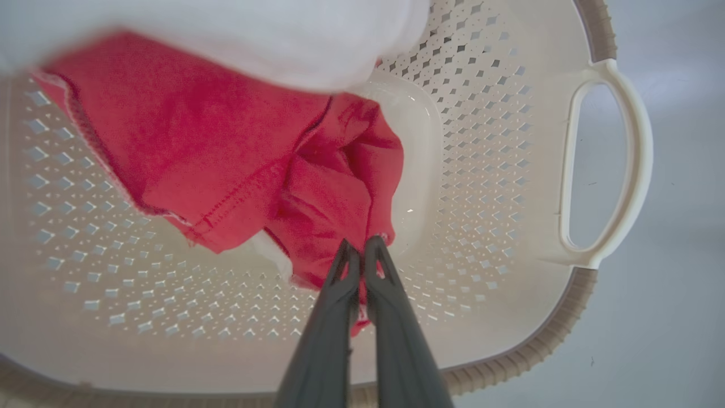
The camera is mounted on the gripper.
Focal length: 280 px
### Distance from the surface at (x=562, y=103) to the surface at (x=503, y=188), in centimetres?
Between the surface at (x=503, y=188) and the surface at (x=562, y=103), the distance is 5.8 centimetres.

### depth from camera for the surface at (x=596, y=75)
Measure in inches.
The camera is separated from the surface at (x=596, y=75) by 4.9 inches.

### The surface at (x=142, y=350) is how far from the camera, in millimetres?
The depth of the surface at (x=142, y=350) is 137 millimetres.

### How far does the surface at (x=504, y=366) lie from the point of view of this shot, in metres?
The depth of the surface at (x=504, y=366) is 0.135 metres.

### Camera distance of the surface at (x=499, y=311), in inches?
Seen from the camera, the surface at (x=499, y=311) lies at a depth of 6.3 inches.

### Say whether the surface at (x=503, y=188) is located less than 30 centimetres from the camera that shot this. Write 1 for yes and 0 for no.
1

